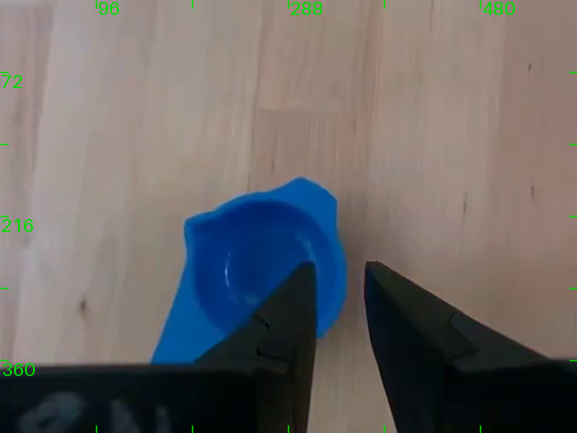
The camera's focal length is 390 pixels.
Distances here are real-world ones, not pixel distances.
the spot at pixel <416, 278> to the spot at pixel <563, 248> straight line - 5.3 cm
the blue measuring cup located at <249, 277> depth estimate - 14.9 cm
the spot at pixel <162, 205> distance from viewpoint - 16.1 cm
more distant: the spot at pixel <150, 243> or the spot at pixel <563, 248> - the spot at pixel <150, 243>
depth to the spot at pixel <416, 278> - 14.2 cm
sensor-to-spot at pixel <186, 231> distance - 13.5 cm
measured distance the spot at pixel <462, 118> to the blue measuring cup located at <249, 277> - 10.0 cm
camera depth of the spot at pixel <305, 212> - 13.2 cm
